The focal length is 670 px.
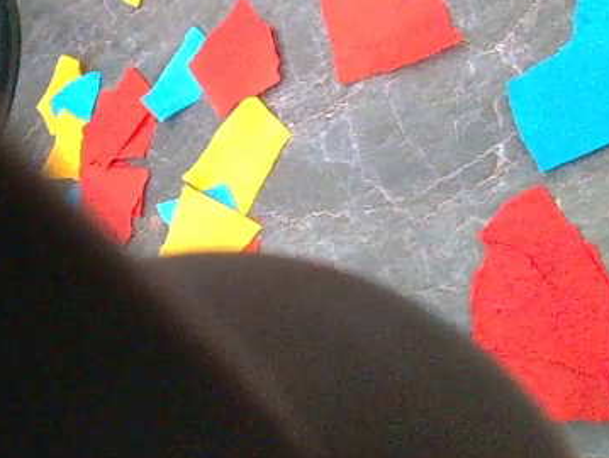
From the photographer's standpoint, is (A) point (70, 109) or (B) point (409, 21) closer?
(B) point (409, 21)

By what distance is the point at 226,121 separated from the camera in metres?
0.36

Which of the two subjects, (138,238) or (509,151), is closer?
(509,151)

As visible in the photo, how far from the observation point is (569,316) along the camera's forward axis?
0.839ft

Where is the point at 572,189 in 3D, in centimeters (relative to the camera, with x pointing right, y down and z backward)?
(10.2, -1.6, -26.3)

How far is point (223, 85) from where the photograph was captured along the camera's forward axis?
365 millimetres

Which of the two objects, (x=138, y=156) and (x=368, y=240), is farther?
(x=138, y=156)

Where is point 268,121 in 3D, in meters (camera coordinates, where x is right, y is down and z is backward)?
(-0.019, -0.057, -0.345)

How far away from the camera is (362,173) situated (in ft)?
1.03

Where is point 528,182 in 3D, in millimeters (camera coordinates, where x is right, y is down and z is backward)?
(89, -19, -272)

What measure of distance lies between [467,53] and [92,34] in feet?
0.88

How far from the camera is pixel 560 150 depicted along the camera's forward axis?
0.865 feet

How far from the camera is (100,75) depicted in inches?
16.82

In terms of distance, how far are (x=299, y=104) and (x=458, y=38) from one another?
86 millimetres

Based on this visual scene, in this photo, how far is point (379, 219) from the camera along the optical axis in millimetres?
305

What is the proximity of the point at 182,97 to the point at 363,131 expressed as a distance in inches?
4.85

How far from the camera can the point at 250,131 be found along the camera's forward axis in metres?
0.35

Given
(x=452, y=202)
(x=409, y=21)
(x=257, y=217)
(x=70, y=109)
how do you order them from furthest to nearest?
(x=70, y=109), (x=257, y=217), (x=409, y=21), (x=452, y=202)

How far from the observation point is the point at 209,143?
367mm

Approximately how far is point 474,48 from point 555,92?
42 millimetres

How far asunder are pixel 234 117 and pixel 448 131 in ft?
0.40

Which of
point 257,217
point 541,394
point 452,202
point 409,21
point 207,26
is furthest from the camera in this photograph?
point 207,26

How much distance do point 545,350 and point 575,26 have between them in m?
0.13
